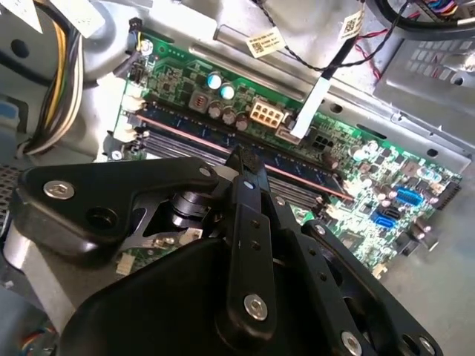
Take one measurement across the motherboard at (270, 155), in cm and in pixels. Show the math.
Physical size ≈ 24.0 cm
Endpoints: (126, 88), (430, 229)
Size in pixels = √((430 − 126)² + (229 − 88)²) = 335 px
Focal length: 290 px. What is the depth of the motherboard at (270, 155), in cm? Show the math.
Depth = focal length × physical size ÷ size in pixels = 290 × 24.0 ÷ 335 = 20.8 cm
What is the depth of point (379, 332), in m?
0.083
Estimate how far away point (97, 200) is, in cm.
7.2
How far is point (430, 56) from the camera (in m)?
0.154
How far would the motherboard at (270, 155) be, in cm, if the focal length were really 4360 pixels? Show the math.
Depth = focal length × physical size ÷ size in pixels = 4360 × 24.0 ÷ 335 = 312.4 cm
